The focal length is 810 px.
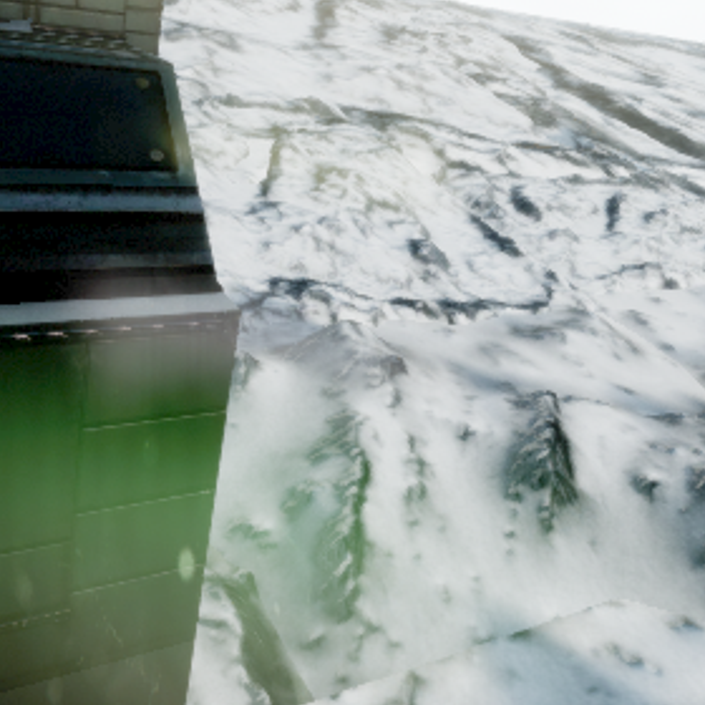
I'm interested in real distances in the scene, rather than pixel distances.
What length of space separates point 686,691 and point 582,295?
6.71m

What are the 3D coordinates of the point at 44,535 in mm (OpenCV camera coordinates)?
(-1371, 788, 3607)

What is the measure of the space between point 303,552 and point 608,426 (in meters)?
3.74

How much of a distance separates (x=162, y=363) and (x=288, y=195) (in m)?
9.31

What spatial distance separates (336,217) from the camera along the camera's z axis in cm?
1215

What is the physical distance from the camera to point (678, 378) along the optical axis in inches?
424

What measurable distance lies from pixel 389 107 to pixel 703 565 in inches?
532

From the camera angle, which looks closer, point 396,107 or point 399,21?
point 396,107

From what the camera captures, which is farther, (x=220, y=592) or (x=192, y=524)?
(x=220, y=592)

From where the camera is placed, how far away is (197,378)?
3.67 metres

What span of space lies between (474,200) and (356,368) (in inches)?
295

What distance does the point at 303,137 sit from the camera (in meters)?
14.7

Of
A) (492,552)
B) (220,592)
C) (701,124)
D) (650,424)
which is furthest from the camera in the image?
(701,124)

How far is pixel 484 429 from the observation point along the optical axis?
790 cm

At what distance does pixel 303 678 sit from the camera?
5.81 m

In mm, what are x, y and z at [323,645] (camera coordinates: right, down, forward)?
(-228, 2002, 5966)

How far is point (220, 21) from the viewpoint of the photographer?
21.6 m

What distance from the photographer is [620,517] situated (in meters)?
7.70

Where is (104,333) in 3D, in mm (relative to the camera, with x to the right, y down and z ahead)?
(-1041, -88, 3314)

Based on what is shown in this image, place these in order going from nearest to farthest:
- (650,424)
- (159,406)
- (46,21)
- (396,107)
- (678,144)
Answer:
(159,406), (650,424), (46,21), (396,107), (678,144)

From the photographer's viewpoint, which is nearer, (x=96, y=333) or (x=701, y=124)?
(x=96, y=333)

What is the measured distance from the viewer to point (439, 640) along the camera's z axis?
6.24 meters

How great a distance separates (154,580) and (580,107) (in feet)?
74.5
